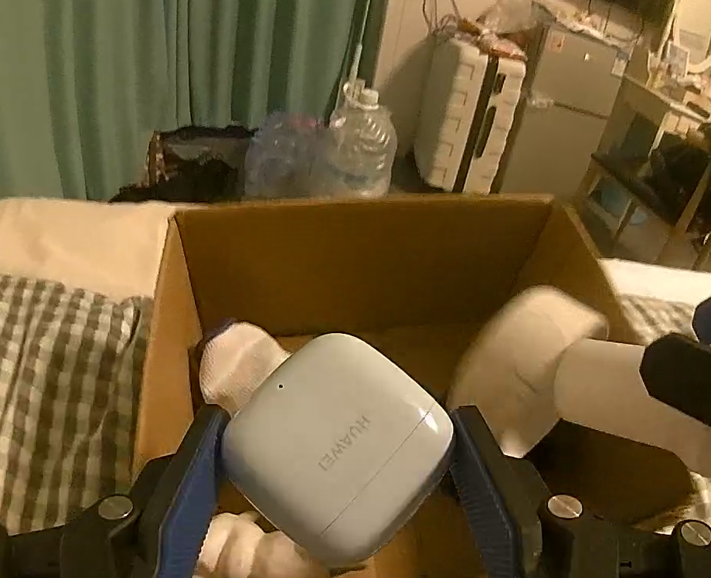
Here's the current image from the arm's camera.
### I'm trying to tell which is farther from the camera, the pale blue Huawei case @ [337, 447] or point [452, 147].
point [452, 147]

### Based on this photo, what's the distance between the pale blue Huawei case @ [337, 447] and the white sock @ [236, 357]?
about 153 mm

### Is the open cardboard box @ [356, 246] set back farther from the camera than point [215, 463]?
yes

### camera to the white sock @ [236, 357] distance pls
about 242 mm

